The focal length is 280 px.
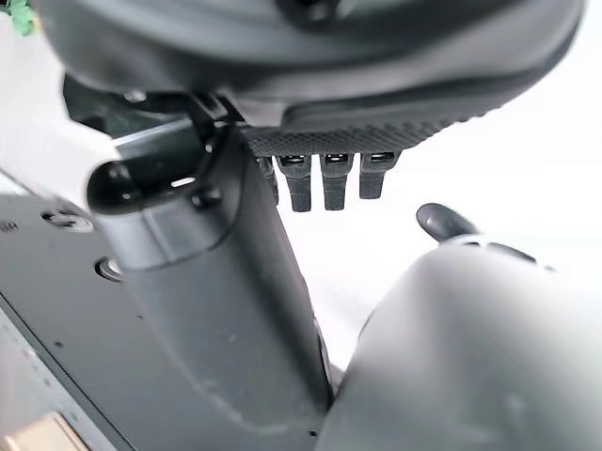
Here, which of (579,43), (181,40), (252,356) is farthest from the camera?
(579,43)

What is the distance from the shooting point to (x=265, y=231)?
0.064 meters

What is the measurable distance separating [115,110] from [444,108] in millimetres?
67

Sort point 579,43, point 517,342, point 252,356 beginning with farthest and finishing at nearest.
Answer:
point 579,43, point 517,342, point 252,356

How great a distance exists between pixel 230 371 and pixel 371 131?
0.077 metres

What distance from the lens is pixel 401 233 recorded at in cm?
56.0

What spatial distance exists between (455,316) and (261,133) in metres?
0.109

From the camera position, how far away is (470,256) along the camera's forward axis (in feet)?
0.525

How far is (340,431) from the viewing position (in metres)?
0.091

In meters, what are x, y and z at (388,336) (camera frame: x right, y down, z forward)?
(0.039, 0.046, 0.124)

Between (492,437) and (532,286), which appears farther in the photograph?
(532,286)

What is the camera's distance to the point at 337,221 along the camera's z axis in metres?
0.613

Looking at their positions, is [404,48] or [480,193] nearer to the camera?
[404,48]

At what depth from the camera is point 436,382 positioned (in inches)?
3.87

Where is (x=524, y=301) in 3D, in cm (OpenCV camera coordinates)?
(9.9, 3.0, 12.3)

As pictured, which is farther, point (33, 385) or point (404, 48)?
point (33, 385)

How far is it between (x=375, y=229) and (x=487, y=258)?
431 mm

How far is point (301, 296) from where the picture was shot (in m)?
0.075

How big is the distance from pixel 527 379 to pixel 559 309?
0.163 feet

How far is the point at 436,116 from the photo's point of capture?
6.5 centimetres

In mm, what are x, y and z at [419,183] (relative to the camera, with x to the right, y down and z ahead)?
(229, -96, 540)

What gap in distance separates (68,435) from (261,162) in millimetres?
573

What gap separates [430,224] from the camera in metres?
0.517
